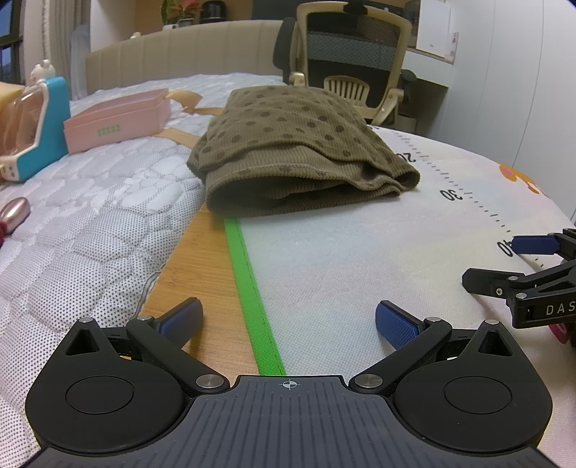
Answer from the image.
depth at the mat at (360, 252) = 190 mm
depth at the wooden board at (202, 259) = 178 mm
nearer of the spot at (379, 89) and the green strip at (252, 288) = the green strip at (252, 288)
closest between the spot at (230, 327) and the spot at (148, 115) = the spot at (230, 327)
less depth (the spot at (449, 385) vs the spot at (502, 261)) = the spot at (449, 385)
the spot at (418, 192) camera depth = 264 mm
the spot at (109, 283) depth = 165 mm
